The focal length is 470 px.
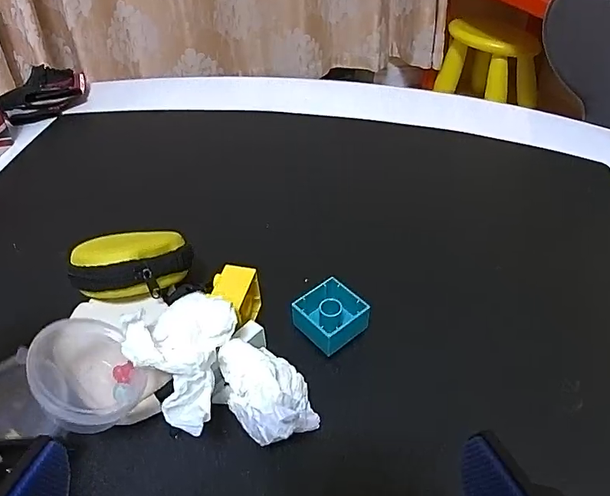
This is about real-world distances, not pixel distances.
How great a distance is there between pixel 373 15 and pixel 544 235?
1.115 metres

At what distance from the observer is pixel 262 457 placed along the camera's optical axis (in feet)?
0.715

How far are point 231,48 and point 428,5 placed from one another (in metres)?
0.594

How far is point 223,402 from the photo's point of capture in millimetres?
238

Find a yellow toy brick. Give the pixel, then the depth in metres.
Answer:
[240,290], 0.260 metres

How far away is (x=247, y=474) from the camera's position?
21.2cm

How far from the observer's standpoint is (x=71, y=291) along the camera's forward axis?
1.006 feet

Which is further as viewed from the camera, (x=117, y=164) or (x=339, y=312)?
(x=117, y=164)

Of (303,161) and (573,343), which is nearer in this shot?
(573,343)

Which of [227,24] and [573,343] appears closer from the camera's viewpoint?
[573,343]

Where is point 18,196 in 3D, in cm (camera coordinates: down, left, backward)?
(-5.9, 28.2, -40.6)

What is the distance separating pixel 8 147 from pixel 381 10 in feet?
3.599

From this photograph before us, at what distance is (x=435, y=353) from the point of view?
0.261 metres

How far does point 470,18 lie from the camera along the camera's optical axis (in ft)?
4.444

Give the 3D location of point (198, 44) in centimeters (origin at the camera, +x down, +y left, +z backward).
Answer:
(-53.2, 26.2, -112.0)

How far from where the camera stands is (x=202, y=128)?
469 millimetres

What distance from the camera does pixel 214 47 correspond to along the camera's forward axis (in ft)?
3.792

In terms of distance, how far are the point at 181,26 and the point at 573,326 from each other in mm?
1114
